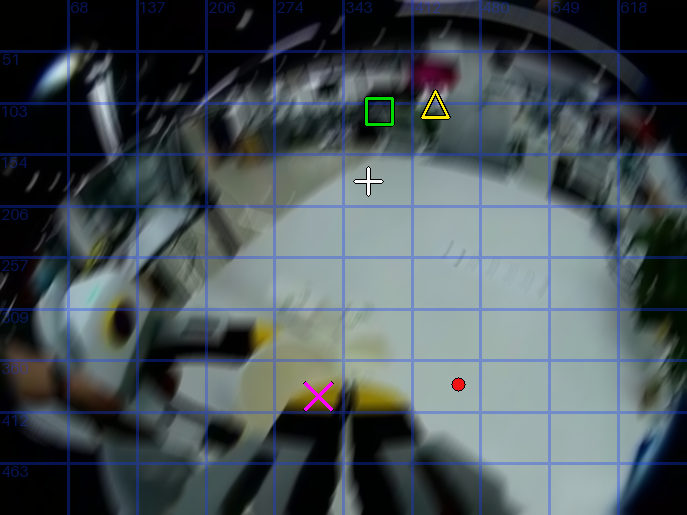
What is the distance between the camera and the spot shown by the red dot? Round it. 26cm
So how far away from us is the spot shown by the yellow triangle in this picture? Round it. 188cm
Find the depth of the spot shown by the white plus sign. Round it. 74cm
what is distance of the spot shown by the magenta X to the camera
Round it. 10cm
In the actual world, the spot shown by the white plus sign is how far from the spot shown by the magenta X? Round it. 75cm
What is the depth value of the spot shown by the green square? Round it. 167cm
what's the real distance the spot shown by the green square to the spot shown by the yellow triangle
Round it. 85cm
